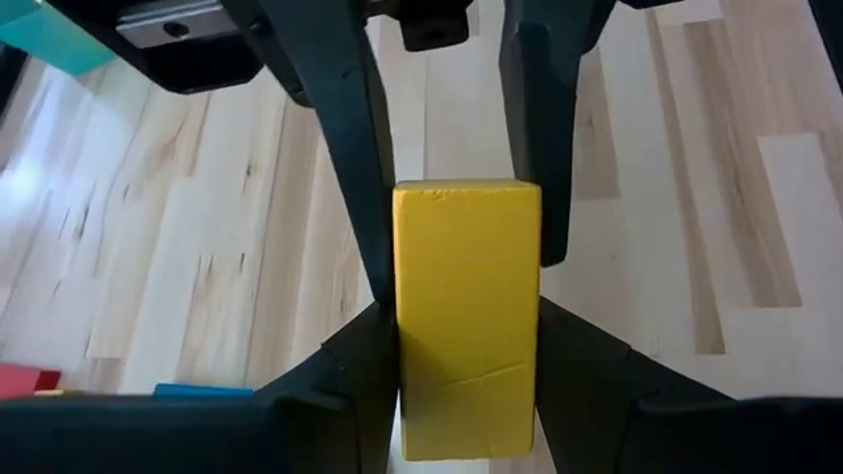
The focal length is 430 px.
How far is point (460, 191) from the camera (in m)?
0.083
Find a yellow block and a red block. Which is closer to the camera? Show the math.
Yellow block: at (466, 228), depth ≈ 8.5 cm
Red block: at (24, 381), depth ≈ 31.0 cm
Compare the depths: 8.5 < 31.0
Closer to the camera: yellow block
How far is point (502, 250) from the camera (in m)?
0.086
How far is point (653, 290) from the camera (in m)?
0.255
